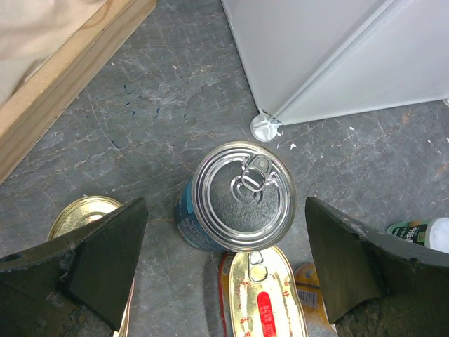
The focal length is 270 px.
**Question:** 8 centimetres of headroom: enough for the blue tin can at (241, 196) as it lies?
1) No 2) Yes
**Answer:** 1

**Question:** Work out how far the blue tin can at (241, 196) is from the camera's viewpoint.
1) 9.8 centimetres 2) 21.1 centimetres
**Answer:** 2

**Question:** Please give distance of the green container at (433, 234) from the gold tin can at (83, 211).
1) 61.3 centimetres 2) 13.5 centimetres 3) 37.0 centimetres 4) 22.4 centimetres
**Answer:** 3

